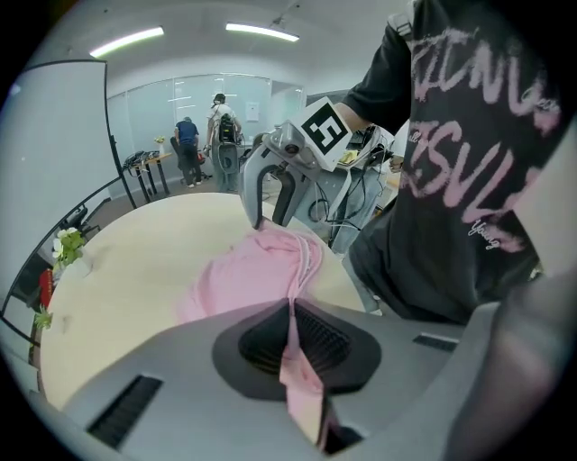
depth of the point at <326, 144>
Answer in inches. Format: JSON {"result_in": 6.5}
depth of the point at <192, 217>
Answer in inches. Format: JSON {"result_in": 15.1}
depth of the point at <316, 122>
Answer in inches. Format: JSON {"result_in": 5.6}
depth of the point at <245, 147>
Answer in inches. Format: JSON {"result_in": 83.3}
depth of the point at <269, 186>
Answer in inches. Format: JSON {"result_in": 99.7}
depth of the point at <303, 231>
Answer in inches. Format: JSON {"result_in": 14.7}
